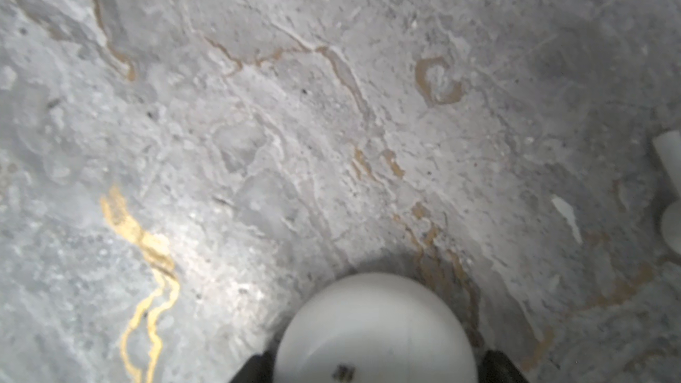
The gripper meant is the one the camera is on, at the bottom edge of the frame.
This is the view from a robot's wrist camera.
How far is the round white charging case at pixel [375, 380] from where the picture was taken? Reply in plain English.
=> Its depth is about 3.1 inches.
